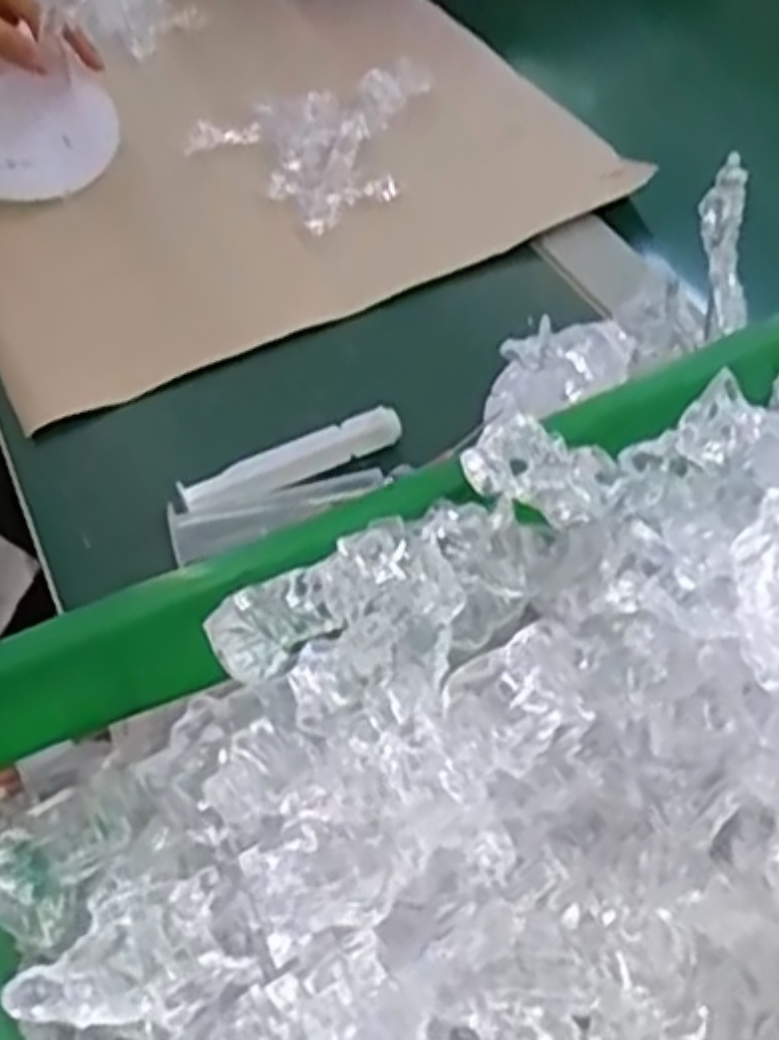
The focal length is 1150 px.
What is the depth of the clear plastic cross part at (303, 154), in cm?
67.5
